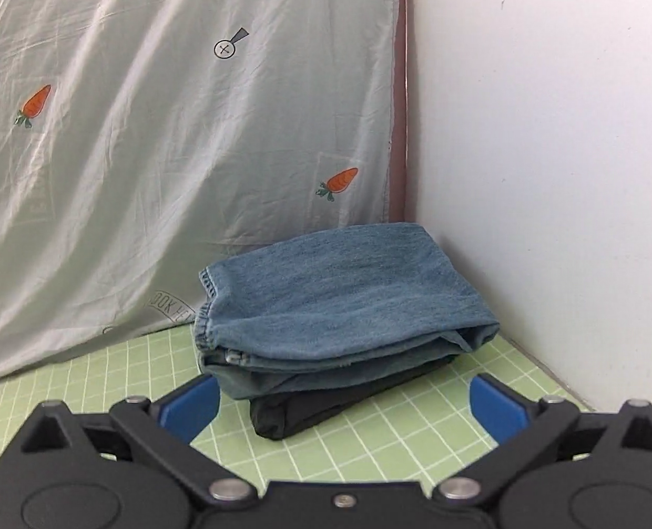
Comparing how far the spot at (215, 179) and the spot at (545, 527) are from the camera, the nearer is the spot at (545, 527).
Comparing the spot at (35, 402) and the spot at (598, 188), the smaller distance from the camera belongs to the spot at (598, 188).
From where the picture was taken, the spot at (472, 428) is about 38.2 cm away.
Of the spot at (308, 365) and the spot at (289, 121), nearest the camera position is the spot at (308, 365).
